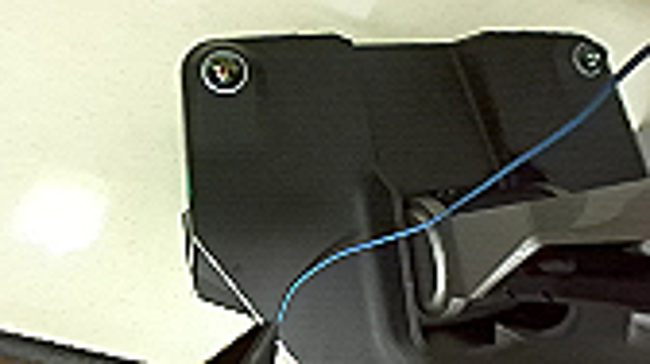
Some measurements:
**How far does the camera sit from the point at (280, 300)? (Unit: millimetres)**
The depth is 374 millimetres.

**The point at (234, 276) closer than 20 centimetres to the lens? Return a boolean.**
False

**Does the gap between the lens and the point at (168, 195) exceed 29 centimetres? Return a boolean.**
True

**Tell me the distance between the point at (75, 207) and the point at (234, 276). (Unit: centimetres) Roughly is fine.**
approx 44 centimetres

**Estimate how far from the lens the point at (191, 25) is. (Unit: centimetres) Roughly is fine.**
The depth is 71 centimetres.

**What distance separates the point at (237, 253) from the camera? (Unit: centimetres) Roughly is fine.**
Its depth is about 38 centimetres.

